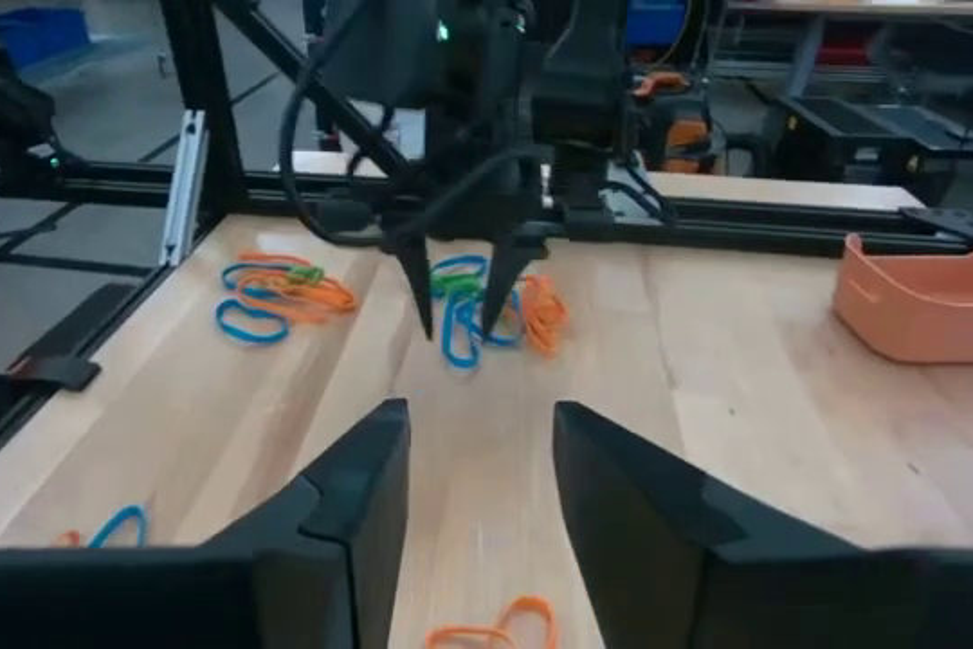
How much approach distance remains between the fingertips and the orange basket at pixel (916, 303) (cm)? Number only. Answer: 27.5
Say whether the arm needs to shift left or right to align with the orange basket at pixel (916, 303). Answer: right
